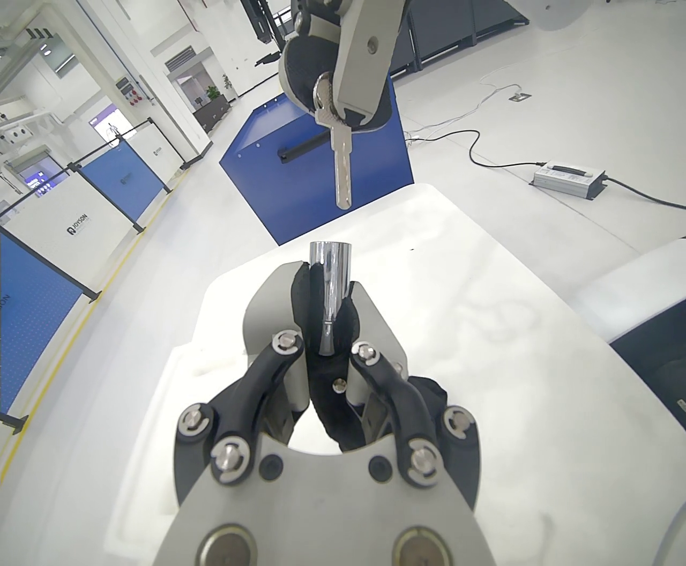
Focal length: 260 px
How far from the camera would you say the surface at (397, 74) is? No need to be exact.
12 feet
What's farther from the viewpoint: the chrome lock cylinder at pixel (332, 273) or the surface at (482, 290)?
the surface at (482, 290)
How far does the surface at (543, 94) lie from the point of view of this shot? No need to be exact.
6 feet
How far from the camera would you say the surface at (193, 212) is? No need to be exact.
11 feet
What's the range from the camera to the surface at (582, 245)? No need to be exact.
3 feet
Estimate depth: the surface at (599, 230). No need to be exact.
3 feet
